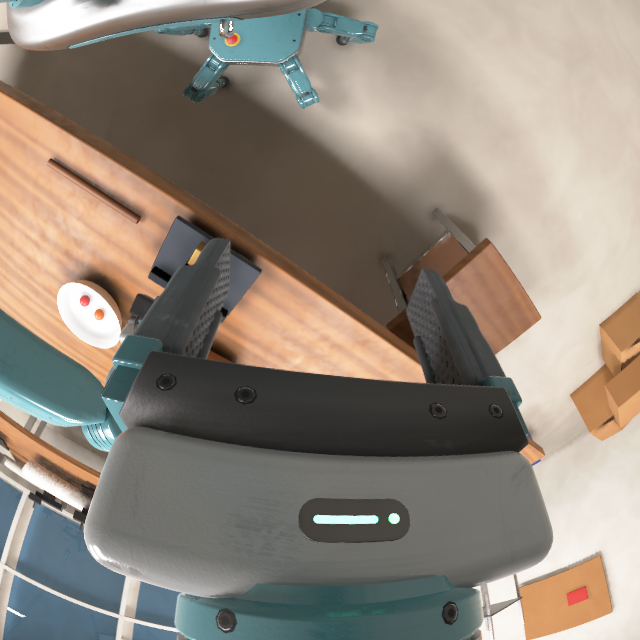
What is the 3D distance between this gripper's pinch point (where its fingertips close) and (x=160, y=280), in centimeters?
42.7

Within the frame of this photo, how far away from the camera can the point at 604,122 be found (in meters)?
0.810

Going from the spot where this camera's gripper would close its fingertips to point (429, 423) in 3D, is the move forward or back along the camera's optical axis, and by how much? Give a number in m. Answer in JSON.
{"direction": "back", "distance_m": 0.090}

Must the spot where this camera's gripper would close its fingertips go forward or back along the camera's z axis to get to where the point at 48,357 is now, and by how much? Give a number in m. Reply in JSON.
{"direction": "forward", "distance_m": 0.033}

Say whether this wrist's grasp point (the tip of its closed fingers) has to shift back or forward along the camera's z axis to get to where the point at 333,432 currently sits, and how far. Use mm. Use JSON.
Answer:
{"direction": "back", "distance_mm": 94}

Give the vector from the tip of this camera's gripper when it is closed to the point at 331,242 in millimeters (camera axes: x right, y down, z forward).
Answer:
(48, -319, 1170)

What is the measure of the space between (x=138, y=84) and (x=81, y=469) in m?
2.212

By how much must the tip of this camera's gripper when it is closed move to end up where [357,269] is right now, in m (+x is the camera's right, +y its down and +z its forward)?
(0.172, -0.213, 1.254)

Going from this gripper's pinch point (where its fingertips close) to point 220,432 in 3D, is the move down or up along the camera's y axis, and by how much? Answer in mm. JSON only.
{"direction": "down", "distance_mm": 43}

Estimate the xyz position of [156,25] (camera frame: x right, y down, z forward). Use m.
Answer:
(-0.187, -0.337, 0.197)

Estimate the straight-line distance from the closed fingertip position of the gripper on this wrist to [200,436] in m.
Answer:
0.111

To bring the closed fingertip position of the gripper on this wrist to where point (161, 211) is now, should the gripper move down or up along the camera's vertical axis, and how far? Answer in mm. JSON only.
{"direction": "up", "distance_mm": 163}

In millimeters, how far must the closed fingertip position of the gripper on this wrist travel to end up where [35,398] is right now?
244

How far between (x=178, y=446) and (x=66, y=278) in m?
0.736

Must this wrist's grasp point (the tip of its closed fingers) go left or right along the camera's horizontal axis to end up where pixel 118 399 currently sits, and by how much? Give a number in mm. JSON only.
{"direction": "left", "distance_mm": 53}

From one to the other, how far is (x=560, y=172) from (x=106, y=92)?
208.9 cm

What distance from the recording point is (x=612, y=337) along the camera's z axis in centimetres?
147.6

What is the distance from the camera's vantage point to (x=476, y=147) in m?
1.020

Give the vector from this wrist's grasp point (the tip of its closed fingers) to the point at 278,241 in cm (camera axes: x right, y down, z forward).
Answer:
(-18.6, -32.5, 116.6)

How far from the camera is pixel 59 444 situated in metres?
2.703
